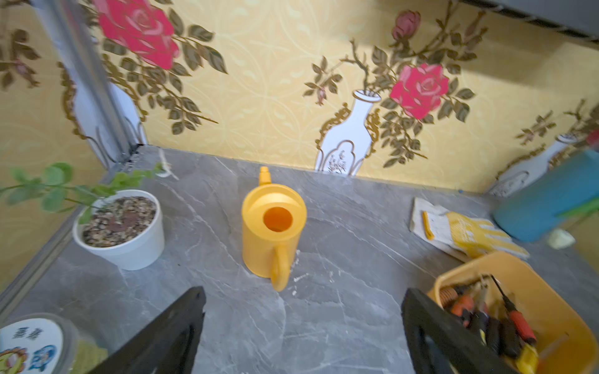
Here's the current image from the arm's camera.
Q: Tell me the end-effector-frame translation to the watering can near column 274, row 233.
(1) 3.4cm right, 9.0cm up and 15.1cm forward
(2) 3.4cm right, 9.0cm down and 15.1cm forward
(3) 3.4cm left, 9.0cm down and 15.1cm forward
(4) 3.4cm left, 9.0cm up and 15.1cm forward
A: 3
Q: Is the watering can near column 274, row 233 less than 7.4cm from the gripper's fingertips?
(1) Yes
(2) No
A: 2
